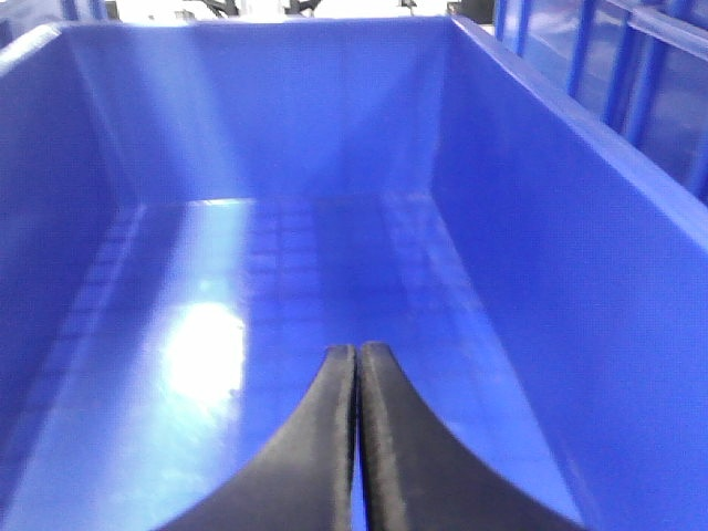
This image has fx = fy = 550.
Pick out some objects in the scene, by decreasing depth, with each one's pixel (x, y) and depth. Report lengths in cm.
1. blue plastic bin: [190, 216]; 52.2 cm
2. blue plastic bin: [641, 66]; 51.3 cm

